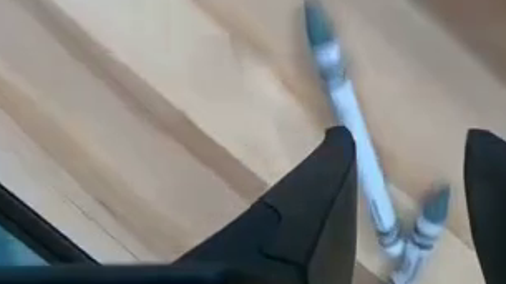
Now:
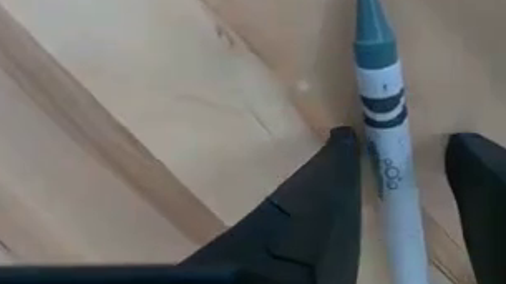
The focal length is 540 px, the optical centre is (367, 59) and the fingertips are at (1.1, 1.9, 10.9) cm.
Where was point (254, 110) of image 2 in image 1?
[262, 91]
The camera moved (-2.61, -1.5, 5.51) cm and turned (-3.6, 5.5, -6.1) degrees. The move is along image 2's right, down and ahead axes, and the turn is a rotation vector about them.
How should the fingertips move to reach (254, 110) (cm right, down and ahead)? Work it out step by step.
Match in image 1: (262, 91)
Lens distortion: small
With the camera's turn undone = (262, 91) rotated by (3.6, -5.5, 6.1) degrees = (206, 43)
Shift in y = 43 − 110 = -67 px
Pixels from centre = 43 − 59 = -16 px
Depth = (focal length × move down − pixels from centre × move ahead) ÷ shift = (540 × (-1.5) − (-16) × 5.51) ÷ (-67) = (-810 − (-88.16)) ÷ (-67) = -721.84 ÷ (-67) = 10.8 cm
Right of the camera = (x − centre x) × depth ÷ focal length = (254 − 367) × 10.8 ÷ 540 = -2.3 cm
Down from the camera = (y − centre y) × depth ÷ focal length = (110 − 59) × 10.8 ÷ 540 = 1.0 cm
Offset = (right, down, depth) − fingertips = (-2.3, 1.0, 10.8) − (1.1, 1.9, 10.9) = (-3.4, -0.9, -0.1) cm
Is that point where the fingertips would close? maybe
